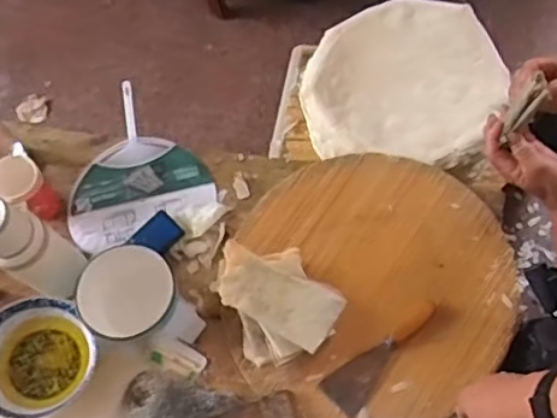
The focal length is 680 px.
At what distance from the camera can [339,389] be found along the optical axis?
97.4 centimetres

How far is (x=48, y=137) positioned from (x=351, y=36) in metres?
0.575

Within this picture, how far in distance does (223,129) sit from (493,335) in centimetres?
108.5

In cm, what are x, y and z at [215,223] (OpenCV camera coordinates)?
(-9.6, 2.7, 110.9)

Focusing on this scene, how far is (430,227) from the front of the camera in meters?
1.029

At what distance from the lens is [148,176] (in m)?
1.179

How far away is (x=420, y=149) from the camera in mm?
1241

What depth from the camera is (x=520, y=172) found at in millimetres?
859

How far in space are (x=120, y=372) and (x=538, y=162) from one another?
0.667 metres

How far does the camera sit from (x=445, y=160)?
1181 millimetres

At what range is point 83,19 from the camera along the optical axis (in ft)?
6.520

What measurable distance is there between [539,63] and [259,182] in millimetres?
473

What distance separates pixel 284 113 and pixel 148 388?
683 mm

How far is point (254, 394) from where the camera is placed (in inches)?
38.80

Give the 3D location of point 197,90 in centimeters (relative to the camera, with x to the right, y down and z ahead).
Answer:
(-19.9, -29.7, 184.9)

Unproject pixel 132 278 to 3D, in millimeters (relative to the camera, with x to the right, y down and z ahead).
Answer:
(-212, 107, 1035)

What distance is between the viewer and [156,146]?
1.194 meters
